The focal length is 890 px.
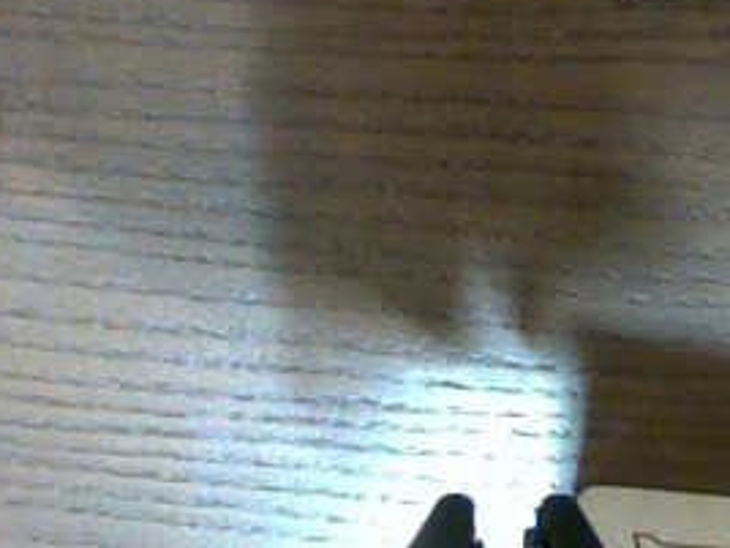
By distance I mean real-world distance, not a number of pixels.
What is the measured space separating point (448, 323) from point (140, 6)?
5.4 cm

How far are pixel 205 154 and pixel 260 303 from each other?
0.067 ft

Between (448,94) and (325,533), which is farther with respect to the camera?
(325,533)

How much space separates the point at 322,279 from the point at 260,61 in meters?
0.028

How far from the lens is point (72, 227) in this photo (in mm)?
119

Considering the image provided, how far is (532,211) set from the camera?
0.110 metres

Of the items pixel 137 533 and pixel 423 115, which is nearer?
pixel 423 115

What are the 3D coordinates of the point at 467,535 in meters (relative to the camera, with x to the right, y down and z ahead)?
(0.010, 0.024, 0.083)

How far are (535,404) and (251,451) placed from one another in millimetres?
39

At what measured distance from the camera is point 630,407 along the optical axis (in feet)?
0.379

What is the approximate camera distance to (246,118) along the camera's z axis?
0.112 metres

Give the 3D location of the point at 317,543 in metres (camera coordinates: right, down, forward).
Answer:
(-0.006, 0.038, 0.128)

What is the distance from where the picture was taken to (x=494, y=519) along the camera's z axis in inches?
4.85

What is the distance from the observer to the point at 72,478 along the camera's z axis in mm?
130

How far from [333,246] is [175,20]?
0.109 feet

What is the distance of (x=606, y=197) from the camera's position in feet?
0.354

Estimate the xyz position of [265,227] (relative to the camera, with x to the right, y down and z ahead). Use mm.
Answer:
(-12, -6, 115)

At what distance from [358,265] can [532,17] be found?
38 millimetres

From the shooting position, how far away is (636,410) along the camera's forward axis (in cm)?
11.6

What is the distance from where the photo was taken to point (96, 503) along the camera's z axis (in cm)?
13.1
